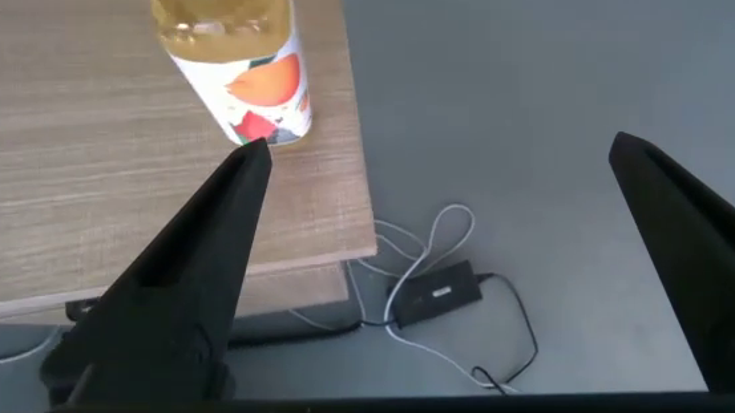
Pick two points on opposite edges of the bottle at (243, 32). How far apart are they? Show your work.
Actual size ≈ 5.7 cm
Edges: (166, 48), (293, 23)
Size in the image = √((293 − 166)² + (48 − 23)²) = 129 px
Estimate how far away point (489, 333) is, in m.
0.97
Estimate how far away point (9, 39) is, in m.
0.33
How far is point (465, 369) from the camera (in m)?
0.93
